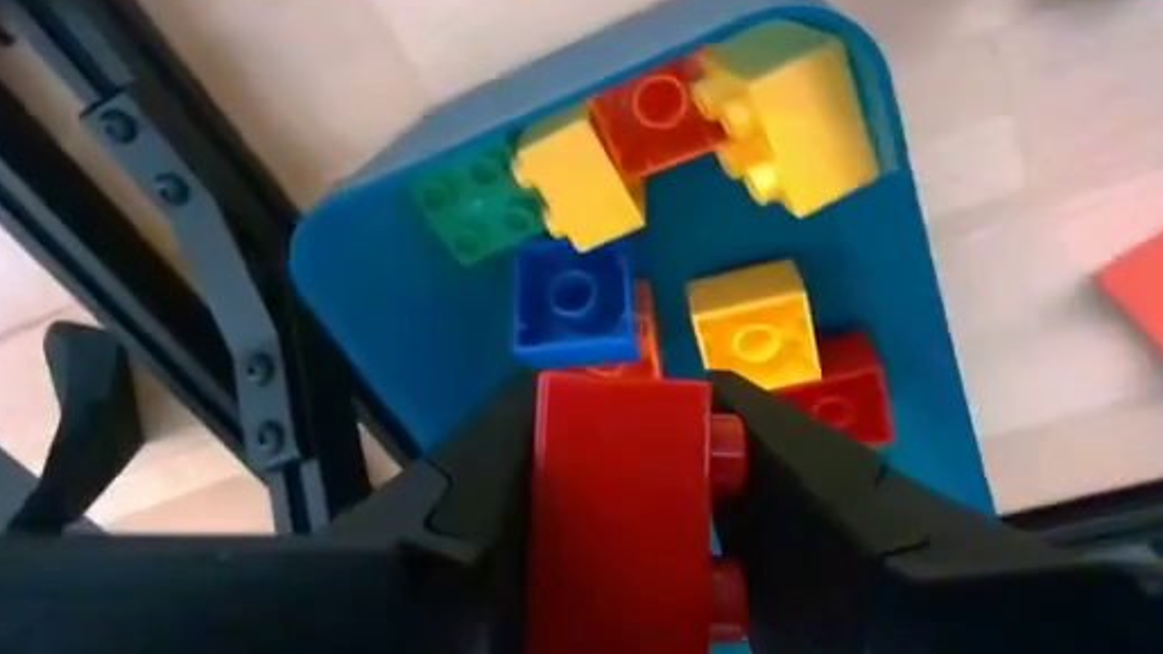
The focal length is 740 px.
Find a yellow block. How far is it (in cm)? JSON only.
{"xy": [745, 302], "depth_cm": 20.4}
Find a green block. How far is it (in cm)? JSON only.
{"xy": [478, 209], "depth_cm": 19.6}
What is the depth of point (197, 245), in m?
0.202
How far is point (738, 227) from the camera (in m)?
0.211
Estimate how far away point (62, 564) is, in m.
0.036
